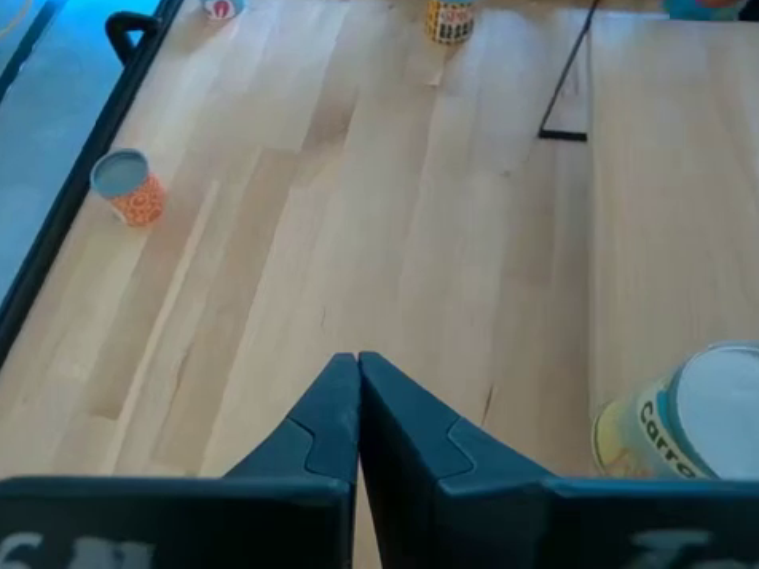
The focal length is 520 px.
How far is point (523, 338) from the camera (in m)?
0.48
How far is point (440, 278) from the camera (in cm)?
51.4
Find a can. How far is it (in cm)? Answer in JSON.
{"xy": [125, 180], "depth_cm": 54.8}
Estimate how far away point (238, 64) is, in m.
0.68
